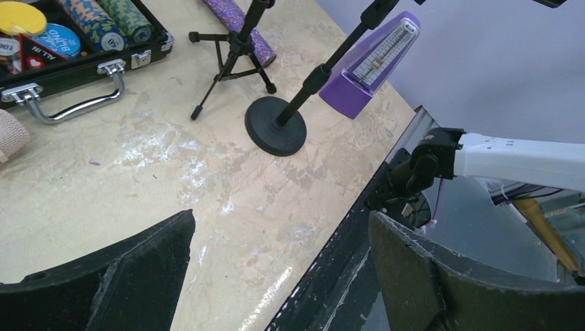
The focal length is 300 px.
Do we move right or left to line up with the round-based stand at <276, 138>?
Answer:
left
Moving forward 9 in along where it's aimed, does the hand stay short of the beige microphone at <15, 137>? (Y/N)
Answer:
N
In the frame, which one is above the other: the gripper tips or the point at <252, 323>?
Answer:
the gripper tips
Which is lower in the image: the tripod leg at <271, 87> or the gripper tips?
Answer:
the gripper tips
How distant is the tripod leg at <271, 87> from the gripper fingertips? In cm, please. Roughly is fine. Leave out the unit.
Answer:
40
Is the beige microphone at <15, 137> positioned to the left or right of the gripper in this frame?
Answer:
left
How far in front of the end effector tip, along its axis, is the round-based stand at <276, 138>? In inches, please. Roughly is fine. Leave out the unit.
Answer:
11
